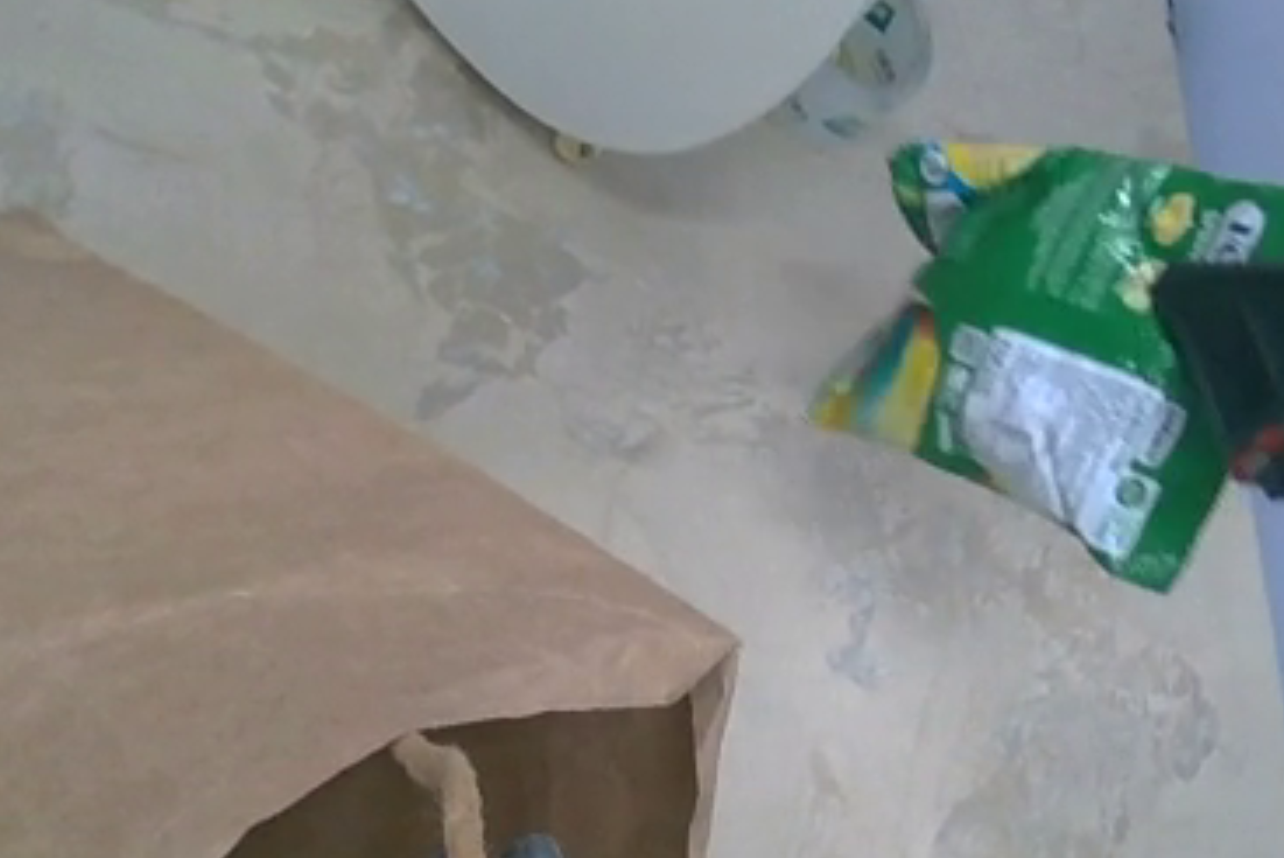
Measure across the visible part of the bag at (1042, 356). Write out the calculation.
Physical size ≈ 12.2 cm
Edges: (992, 484), (1121, 159)
Size in the image = √((1121 − 992)² + (484 − 159)²) = 350 px
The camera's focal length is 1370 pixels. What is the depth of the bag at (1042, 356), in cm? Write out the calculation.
Depth = focal length × physical size ÷ size in the image = 1370 × 12.2 ÷ 350 = 47.8 cm
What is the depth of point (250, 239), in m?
0.541
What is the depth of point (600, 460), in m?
0.611
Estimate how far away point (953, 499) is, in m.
0.723
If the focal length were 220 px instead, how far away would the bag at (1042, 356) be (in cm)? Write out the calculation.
Depth = focal length × physical size ÷ size in the image = 220 × 12.2 ÷ 350 = 7.7 cm
